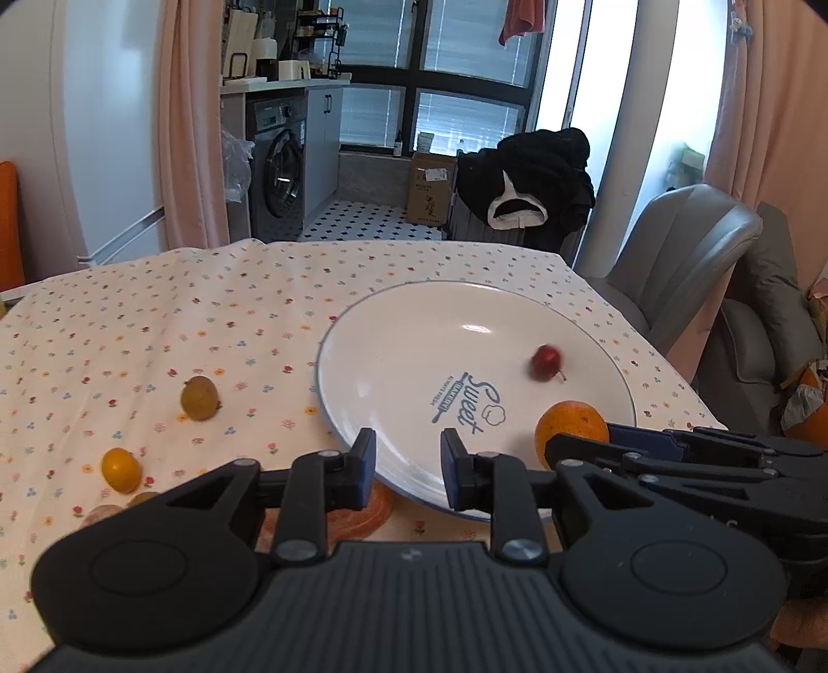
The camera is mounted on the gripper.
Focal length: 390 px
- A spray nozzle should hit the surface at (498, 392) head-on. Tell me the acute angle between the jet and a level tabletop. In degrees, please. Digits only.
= 88
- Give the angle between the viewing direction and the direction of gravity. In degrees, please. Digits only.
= 53
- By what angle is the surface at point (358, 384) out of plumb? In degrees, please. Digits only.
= 51
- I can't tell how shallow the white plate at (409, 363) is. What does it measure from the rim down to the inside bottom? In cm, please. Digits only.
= 3.3
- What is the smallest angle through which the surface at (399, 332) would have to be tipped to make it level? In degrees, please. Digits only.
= 36
